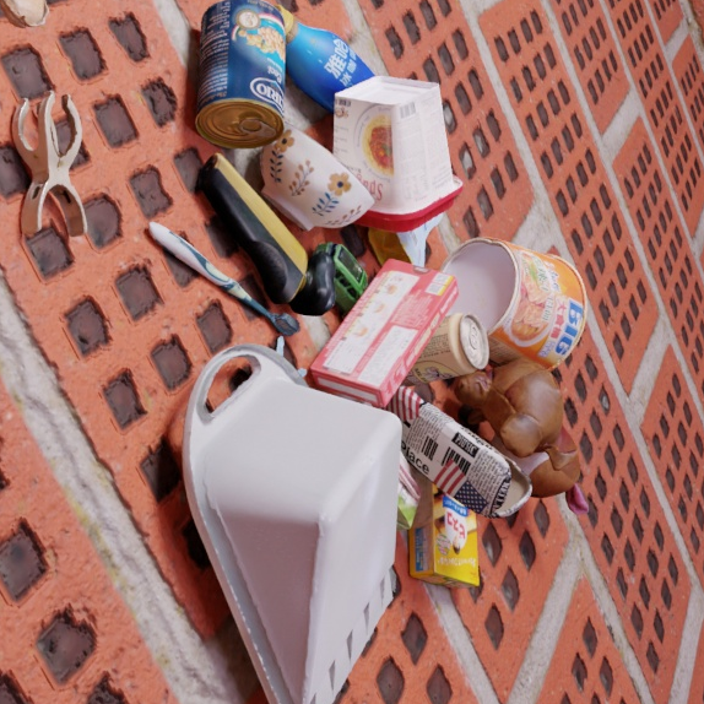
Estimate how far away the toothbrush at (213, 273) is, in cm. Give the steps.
Edges: (149, 224), (296, 333)
True span across the view ≈ 15.2 cm
Span in pixels = √((296 - 149)² + (333 - 224)²) = 183 px
Focal length ≈ 1130 px
Distance from the camera = focal length · true span / span in pixels = 1130 · 15.2 / 183 = 93.9 cm
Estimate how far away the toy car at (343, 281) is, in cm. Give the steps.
Edges: (320, 243), (349, 310)
True span across the view ≈ 6.9 cm
Span in pixels = √((349 - 320)² + (310 - 243)²) = 73 px
Distance from the camera = focal length · true span / span in pixels = 1130 · 6.9 / 73 = 106.8 cm
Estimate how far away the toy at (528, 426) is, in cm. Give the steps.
Edges: (533, 361), (575, 513)
True span across the view ≈ 17.3 cm
Span in pixels = √((575 - 533)² + (513 - 361)²) = 158 px
Distance from the camera = focal length · true span / span in pixels = 1130 · 17.3 / 158 = 123.7 cm
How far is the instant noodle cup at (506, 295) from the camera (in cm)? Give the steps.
Edges: (453, 306), (587, 306)
True span across the view ≈ 14.9 cm
Span in pixels = 587 - 453 = 134 px
Distance from the camera = focal length · true span / span in pixels = 1130 · 14.9 / 134 = 125.6 cm
